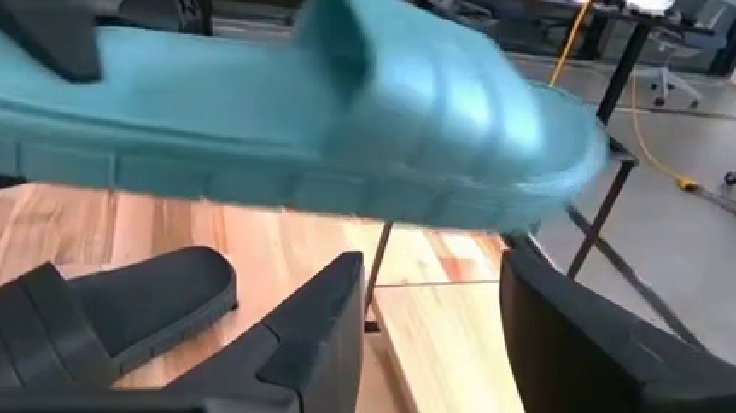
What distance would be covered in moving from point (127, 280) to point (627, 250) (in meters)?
2.402

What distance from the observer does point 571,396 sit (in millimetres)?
76

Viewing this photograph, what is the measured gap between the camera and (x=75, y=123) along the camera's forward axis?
16.6 cm

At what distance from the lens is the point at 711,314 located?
2.137m

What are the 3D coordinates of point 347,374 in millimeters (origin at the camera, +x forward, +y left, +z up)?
(82, 3, -24)

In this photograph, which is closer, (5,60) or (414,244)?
(5,60)

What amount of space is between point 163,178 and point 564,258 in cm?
228.7

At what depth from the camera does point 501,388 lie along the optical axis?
402 millimetres

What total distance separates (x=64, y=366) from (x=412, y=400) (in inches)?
8.78

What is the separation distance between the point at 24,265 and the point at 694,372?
0.521 m

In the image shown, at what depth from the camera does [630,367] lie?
0.204 ft

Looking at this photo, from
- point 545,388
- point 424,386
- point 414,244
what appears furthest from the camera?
point 414,244

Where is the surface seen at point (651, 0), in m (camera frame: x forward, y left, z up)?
(2.698, -1.447, 1.049)

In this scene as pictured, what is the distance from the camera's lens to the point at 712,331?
205.9cm

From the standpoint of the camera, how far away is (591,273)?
222.6 cm

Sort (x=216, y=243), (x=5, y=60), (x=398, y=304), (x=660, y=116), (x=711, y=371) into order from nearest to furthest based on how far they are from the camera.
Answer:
(x=711, y=371)
(x=5, y=60)
(x=398, y=304)
(x=216, y=243)
(x=660, y=116)

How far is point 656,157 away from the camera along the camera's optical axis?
3.359 meters

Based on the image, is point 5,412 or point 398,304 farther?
point 398,304

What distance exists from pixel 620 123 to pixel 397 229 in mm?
3588

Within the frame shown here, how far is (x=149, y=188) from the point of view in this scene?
0.173m

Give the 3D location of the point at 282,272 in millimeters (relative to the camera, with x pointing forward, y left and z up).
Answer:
(526, 79, -61)

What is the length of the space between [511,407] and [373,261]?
0.699 feet

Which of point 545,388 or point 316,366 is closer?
point 316,366
